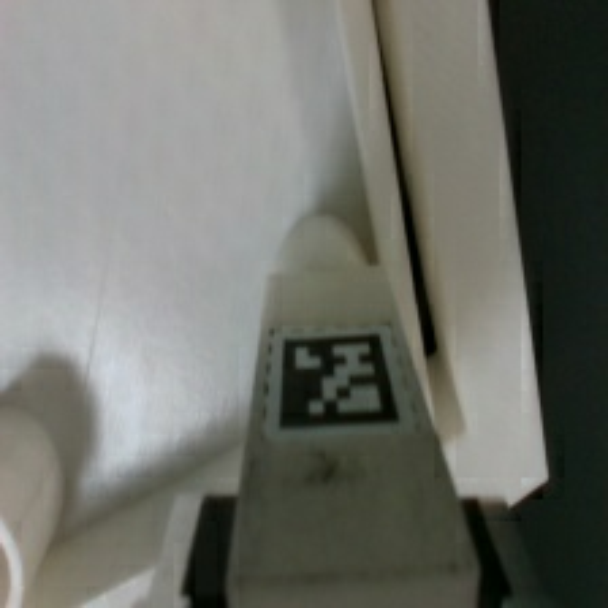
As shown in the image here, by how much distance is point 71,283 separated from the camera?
135mm

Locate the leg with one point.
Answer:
(337, 381)

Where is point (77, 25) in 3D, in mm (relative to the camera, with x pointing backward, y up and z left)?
(-120, 43, 64)

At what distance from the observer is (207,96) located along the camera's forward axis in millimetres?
124

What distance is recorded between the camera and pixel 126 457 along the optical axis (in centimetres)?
14.6

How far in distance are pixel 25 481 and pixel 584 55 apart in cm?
18.5

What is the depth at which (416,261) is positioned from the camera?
0.116m

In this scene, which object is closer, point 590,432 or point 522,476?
point 522,476

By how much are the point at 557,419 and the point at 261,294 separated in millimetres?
106

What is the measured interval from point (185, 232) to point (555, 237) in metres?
0.116

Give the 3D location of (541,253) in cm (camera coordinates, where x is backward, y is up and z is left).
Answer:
(-13.7, 0.8, -7.4)

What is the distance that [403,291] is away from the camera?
11.1 centimetres

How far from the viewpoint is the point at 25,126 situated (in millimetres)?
125

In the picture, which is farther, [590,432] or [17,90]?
[590,432]

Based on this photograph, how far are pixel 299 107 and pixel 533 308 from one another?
0.085 m

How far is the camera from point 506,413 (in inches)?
4.62

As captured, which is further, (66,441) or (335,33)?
(66,441)

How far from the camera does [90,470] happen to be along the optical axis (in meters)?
0.148

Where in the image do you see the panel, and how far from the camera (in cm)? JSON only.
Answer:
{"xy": [164, 218], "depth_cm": 13.1}
